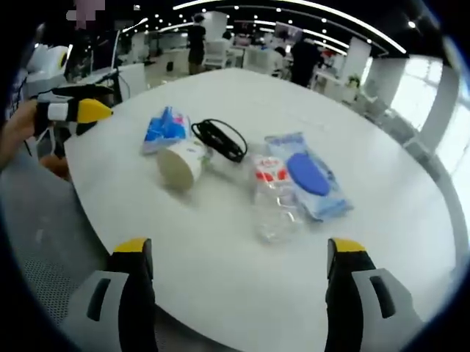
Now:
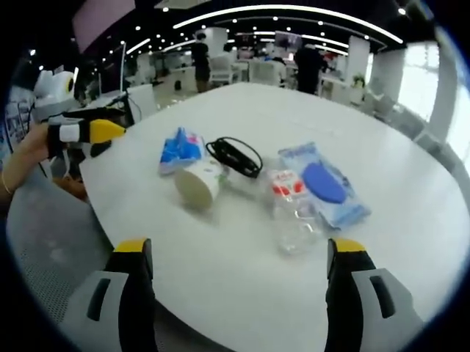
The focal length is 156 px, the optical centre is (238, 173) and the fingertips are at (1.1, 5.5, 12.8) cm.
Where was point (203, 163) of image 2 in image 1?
[187, 142]
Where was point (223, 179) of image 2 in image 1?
[206, 161]
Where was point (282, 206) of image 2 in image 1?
[264, 192]
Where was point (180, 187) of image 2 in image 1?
[162, 166]
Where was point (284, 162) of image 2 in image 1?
[270, 149]
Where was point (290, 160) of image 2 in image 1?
[276, 148]
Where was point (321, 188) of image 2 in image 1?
[305, 178]
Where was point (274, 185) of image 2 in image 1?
[257, 171]
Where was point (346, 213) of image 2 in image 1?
[329, 206]
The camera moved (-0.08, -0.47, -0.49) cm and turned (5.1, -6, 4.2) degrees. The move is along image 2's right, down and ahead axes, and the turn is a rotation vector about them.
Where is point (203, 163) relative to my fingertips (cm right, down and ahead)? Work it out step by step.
In image 1: (187, 142)
Lens distortion: small
With the camera's turn undone = (187, 142) rotated by (-5.1, 6, -4.2) degrees = (204, 160)
Disparity in y = 160 − 163 = -3 px, too small to triangulate
Estimated depth ≈ 23.5 cm
Right of the camera = (x − centre x) × depth ÷ focal length = (203 − 238) × 23.5 ÷ 156 = -5.3 cm
Down from the camera = (y − centre y) × depth ÷ focal length = (163 − 173) × 23.5 ÷ 156 = -1.5 cm
Offset = (right, down, depth) − fingertips = (-5.3, -1.5, 23.5) − (1.1, 5.5, 12.8) = (-6.4, -7.0, 10.7) cm
Between the fingers? no
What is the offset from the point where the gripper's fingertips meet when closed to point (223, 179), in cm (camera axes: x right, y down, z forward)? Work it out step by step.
In image 1: (206, 161)
Lens distortion: small
With the camera's turn undone = (206, 161) rotated by (-5.1, 6, -4.2) degrees = (223, 177)
Disparity in y = 177 − 179 = -2 px, too small to triangulate
Estimated depth ≈ 24.8 cm
Right of the camera = (x − centre x) × depth ÷ focal length = (223 − 238) × 24.8 ÷ 156 = -2.4 cm
Down from the camera = (y − centre y) × depth ÷ focal length = (179 − 173) × 24.8 ÷ 156 = 1.0 cm
Offset = (right, down, depth) − fingertips = (-2.4, 1.0, 24.8) − (1.1, 5.5, 12.8) = (-3.5, -4.5, 12.0) cm
Between the fingers? no
